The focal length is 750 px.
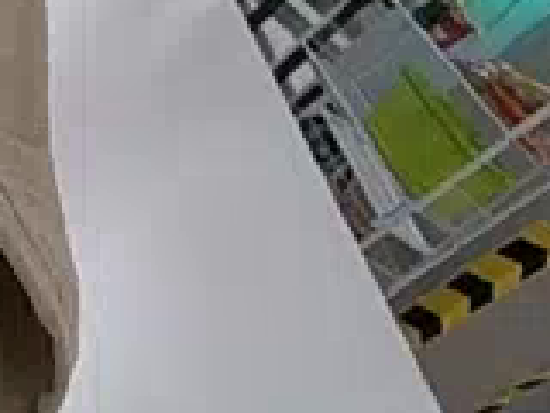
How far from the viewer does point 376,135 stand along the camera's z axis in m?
2.02

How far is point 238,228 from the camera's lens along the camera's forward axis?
1.932 feet

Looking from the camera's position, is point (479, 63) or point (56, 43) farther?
point (479, 63)

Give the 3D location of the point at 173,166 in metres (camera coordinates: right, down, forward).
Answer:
(-0.079, -0.030, 0.569)

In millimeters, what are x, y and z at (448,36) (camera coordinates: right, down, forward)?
(471, -477, 2145)

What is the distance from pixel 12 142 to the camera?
38.2 centimetres

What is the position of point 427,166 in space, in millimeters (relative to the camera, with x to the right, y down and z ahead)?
(356, -99, 1875)

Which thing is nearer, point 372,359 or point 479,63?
point 372,359

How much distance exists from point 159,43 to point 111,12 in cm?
6.9

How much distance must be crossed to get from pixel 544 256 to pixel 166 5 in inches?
72.28

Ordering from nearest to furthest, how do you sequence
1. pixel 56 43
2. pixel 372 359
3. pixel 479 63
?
1. pixel 56 43
2. pixel 372 359
3. pixel 479 63

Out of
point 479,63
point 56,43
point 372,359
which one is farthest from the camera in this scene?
point 479,63

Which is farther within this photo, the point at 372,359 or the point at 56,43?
the point at 372,359

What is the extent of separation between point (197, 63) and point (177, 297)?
383mm

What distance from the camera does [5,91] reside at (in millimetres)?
412

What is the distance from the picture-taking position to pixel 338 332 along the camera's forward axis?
0.61 meters

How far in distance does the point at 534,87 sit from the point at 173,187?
4.638 feet

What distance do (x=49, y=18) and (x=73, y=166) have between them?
172 millimetres

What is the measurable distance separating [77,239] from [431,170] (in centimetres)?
153.6

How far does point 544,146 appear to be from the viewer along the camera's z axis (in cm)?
184.2

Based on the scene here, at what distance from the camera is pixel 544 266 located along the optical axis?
2.42 metres

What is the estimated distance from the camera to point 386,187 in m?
2.38

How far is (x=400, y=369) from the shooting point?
2.171 ft
